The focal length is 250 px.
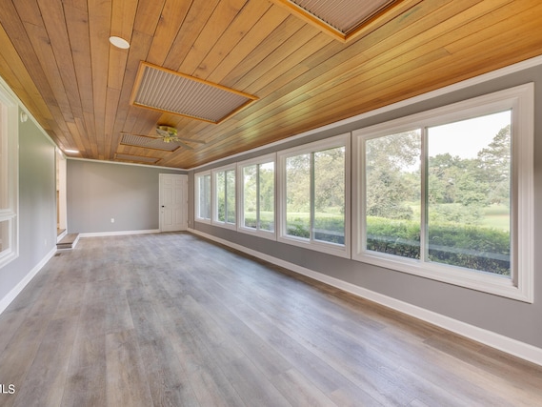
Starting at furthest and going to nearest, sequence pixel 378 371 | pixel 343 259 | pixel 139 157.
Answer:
1. pixel 139 157
2. pixel 343 259
3. pixel 378 371

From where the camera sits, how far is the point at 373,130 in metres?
3.03

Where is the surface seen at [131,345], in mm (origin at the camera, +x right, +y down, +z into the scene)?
(-1171, 1194, 2061)

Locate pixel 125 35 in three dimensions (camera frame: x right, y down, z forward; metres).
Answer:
(-1.01, -1.16, 1.69)

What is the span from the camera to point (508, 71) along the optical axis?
79.2 inches

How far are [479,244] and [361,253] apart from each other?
1.21 metres

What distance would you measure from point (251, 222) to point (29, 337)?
385cm

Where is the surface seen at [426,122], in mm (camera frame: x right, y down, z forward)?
(1620, -846, 2560)

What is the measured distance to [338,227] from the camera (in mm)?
3569

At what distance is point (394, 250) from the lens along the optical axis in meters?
2.92

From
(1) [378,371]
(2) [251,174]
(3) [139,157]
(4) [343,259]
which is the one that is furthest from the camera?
(3) [139,157]

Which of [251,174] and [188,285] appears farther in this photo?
[251,174]

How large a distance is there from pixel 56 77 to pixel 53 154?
381 centimetres

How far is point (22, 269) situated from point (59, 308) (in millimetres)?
1149

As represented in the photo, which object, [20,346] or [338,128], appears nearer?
[20,346]

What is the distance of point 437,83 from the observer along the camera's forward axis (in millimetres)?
2339

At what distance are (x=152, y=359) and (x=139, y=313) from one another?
911 millimetres

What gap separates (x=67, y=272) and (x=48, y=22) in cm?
388

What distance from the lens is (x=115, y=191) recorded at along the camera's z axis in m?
7.83

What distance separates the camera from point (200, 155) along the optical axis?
6144 millimetres

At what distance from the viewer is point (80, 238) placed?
7.03 m

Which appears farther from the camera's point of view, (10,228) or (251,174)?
(251,174)

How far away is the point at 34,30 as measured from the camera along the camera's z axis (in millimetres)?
1670
